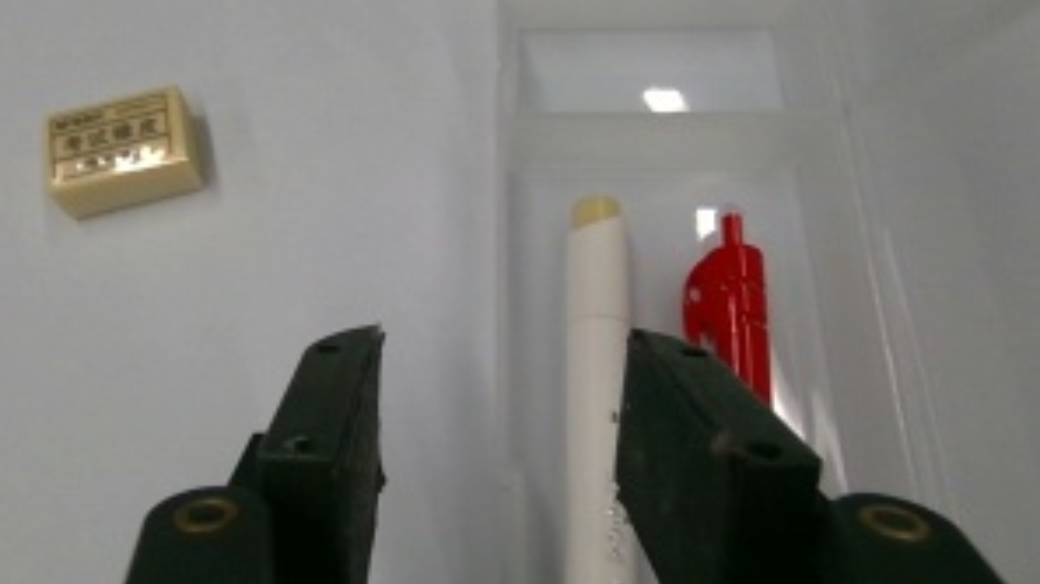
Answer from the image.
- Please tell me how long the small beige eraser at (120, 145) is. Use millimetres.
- I'd say 34 millimetres.
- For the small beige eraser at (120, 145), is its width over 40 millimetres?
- No.
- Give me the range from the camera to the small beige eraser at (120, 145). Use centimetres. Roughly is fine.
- Its depth is about 17 centimetres.
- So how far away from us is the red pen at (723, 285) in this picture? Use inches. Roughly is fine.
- It's 6 inches away.
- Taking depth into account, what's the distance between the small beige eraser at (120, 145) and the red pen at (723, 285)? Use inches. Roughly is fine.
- roughly 5 inches
